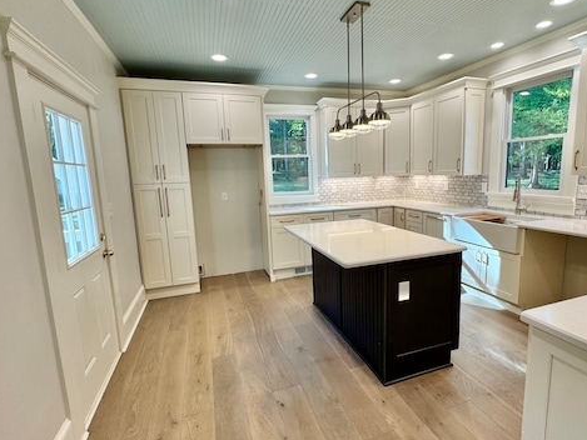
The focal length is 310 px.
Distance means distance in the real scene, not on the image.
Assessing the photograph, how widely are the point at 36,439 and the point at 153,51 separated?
3183mm

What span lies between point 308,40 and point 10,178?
251cm

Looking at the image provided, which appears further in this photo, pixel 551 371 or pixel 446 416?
pixel 446 416

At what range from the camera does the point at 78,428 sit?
184 cm

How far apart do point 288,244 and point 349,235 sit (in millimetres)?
1716

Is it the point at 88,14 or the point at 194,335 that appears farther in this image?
the point at 194,335

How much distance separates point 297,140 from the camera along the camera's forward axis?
4.66 m

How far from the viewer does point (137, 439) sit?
73.6 inches

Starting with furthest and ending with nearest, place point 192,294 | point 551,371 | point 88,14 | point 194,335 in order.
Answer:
point 192,294 → point 194,335 → point 88,14 → point 551,371

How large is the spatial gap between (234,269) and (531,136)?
13.5ft

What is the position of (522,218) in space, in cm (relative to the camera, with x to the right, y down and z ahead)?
(241, -2, 302)

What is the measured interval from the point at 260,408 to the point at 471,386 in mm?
1386

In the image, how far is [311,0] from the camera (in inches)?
87.1

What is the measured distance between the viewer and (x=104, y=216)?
2617 mm

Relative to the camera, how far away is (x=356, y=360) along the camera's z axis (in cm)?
239

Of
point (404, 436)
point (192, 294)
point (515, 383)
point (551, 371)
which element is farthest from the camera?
point (192, 294)

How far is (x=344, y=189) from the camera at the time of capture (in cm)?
490

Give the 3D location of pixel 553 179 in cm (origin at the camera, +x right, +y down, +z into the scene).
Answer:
(264, -41, 288)

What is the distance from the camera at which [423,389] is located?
6.63 ft

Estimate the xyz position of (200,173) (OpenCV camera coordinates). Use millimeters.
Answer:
(-1229, -651, 4408)

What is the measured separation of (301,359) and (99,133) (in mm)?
2439

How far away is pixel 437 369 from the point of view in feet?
7.22

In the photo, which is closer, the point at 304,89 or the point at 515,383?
the point at 515,383
